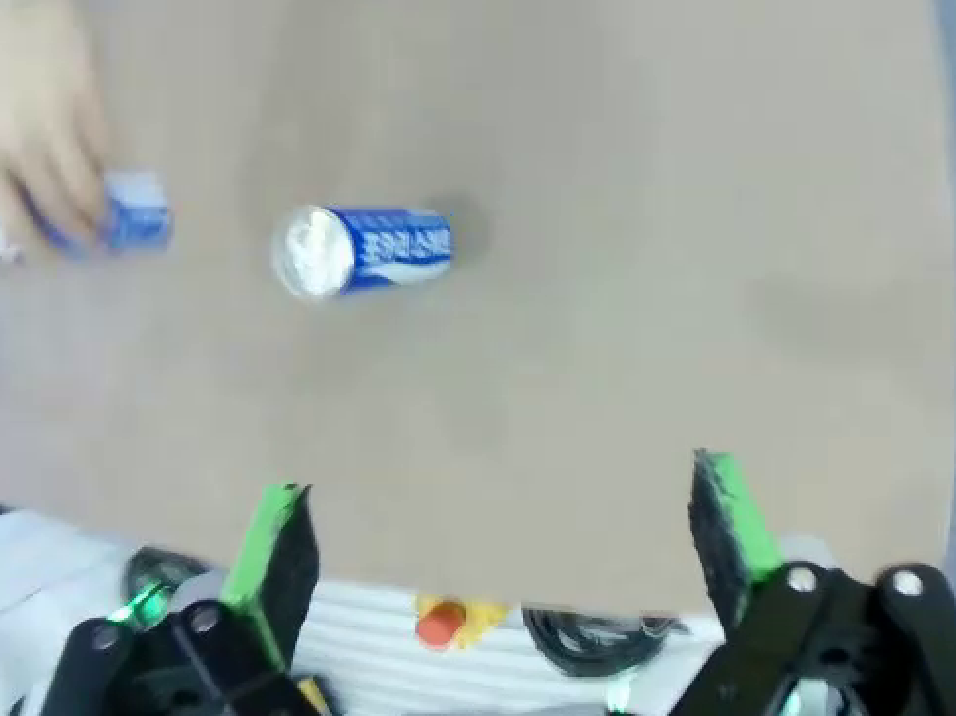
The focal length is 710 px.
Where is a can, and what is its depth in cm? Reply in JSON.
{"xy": [331, 250], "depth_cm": 37.5}
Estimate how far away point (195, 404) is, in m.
0.602
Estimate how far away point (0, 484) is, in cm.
77.5
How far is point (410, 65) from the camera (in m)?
0.491
